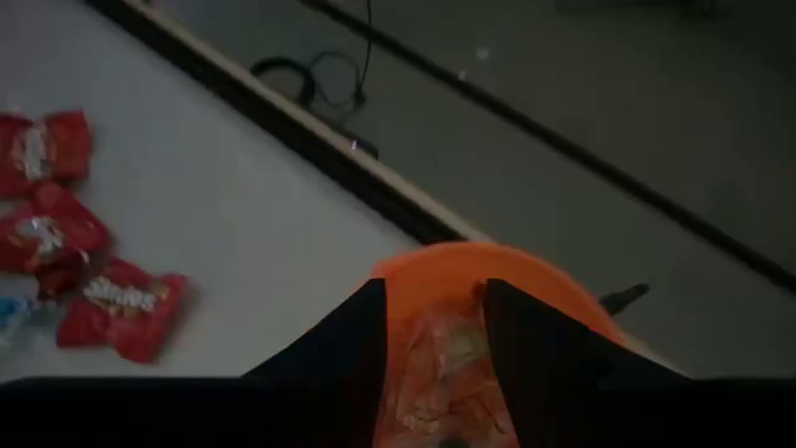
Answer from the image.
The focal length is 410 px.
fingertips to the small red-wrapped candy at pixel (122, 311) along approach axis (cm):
14
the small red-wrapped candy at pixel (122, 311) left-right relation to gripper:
left
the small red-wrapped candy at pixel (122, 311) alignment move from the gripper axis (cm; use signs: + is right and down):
(-20, 9)
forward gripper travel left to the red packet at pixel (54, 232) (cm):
18
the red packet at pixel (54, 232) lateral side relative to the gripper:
left
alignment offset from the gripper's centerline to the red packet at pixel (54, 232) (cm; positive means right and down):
(-27, 5)
